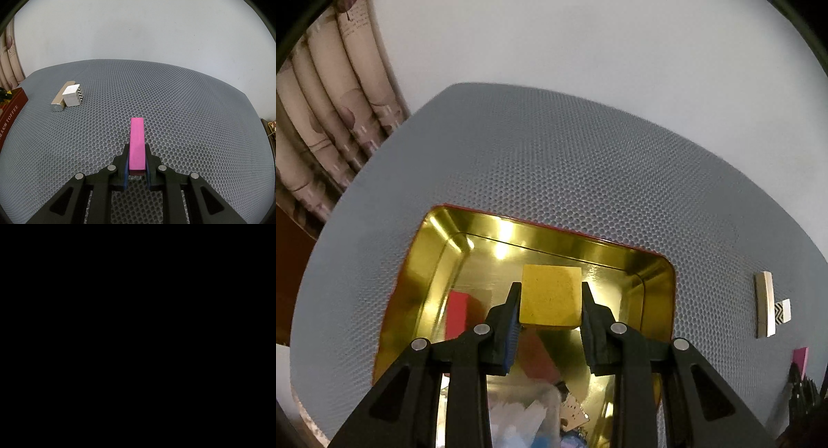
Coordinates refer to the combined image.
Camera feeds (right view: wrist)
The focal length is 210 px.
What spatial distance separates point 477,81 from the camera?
0.329 meters

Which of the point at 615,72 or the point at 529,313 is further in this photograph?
the point at 615,72

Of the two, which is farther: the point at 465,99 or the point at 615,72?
the point at 465,99

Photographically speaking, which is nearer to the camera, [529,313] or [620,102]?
[529,313]

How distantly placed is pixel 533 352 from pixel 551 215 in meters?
0.119

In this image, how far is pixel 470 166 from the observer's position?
217 mm

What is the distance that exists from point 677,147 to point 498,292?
0.976 feet

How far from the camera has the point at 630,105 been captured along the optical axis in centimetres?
29.1

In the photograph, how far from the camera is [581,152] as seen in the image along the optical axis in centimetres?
23.1

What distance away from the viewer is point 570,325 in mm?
98

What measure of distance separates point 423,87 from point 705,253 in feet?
2.085

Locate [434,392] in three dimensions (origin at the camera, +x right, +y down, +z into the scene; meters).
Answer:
(-0.042, 0.057, 0.053)

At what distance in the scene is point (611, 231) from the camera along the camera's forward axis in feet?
0.627

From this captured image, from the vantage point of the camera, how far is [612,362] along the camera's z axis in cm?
6.6

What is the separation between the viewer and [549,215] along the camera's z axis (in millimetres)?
195

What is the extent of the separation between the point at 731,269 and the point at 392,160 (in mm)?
457

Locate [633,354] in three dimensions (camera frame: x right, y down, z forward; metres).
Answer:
(0.030, 0.043, 0.063)

